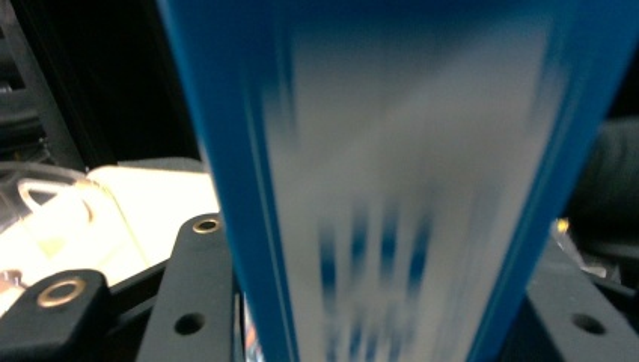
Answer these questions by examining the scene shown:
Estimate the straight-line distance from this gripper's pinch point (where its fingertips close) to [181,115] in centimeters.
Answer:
138.0

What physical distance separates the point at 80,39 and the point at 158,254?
3.932 feet

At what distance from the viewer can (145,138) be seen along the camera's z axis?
1442 mm

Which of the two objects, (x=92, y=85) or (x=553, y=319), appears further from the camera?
(x=92, y=85)

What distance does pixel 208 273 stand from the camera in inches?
2.68

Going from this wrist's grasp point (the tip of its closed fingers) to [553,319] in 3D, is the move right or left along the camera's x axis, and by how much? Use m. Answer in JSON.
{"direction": "right", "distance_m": 0.030}

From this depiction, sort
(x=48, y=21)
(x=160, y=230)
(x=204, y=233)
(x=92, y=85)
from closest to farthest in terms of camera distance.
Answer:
(x=204, y=233)
(x=160, y=230)
(x=48, y=21)
(x=92, y=85)

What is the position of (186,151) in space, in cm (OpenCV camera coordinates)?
(-59.9, -13.1, 148.0)

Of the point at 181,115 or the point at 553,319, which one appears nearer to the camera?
the point at 553,319

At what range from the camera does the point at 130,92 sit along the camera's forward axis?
1317 mm

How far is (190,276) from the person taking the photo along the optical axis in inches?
2.65

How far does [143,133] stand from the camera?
1.43 meters

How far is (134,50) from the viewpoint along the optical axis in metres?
1.23

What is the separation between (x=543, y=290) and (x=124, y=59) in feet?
4.92

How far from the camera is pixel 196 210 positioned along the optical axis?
459 mm

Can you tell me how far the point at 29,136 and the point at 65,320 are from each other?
6.406 ft

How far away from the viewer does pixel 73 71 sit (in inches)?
46.90

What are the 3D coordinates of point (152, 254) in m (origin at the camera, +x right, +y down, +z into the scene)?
(-0.198, 0.089, 0.390)

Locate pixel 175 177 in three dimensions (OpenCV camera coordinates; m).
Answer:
(-0.235, -0.005, 0.537)

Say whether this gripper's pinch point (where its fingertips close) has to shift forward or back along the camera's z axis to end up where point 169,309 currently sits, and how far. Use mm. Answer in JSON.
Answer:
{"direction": "back", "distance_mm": 53}

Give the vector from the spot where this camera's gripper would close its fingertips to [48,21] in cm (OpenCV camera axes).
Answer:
(-91.8, -54.1, 98.0)

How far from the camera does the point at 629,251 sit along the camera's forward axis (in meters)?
0.33

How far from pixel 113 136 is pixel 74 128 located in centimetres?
15.8

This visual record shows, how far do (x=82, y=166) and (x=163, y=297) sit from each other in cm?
158.5

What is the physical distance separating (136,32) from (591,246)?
139.9 cm

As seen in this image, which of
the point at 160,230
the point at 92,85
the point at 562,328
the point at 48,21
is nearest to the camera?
the point at 562,328

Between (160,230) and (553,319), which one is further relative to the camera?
(160,230)
